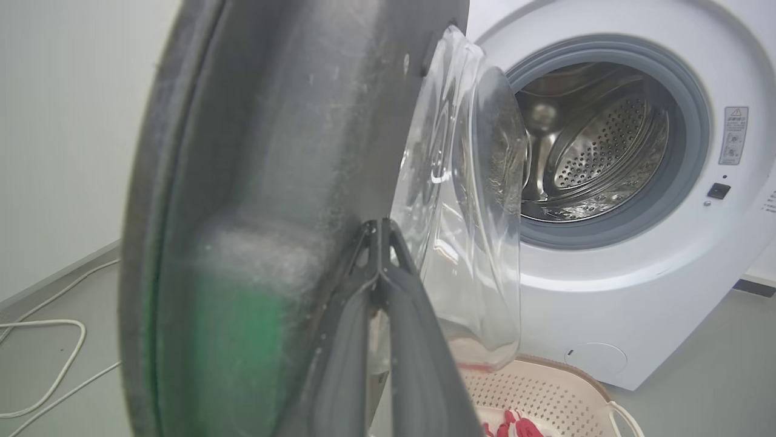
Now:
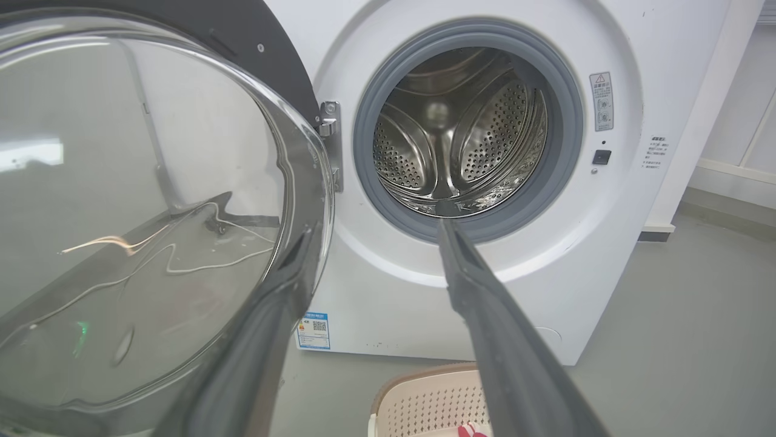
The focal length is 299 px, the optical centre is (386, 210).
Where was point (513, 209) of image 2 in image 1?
[608, 224]
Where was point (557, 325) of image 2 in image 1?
[625, 346]
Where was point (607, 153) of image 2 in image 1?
[726, 188]
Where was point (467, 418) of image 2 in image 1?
[515, 405]
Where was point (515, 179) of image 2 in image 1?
[613, 196]
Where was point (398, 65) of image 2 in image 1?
[528, 70]
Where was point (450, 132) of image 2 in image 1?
[552, 136]
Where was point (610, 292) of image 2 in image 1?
[692, 329]
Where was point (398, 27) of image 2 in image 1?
[538, 34]
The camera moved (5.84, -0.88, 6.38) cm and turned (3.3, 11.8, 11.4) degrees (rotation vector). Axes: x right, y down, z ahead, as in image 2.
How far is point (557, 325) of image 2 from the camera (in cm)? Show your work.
Match in image 1: (625, 346)
Lens distortion: too large to triangulate
Depth ≈ 58.4 cm
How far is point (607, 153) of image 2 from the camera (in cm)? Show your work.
Match in image 1: (726, 188)
Lens distortion: too large to triangulate
Depth ≈ 44.4 cm
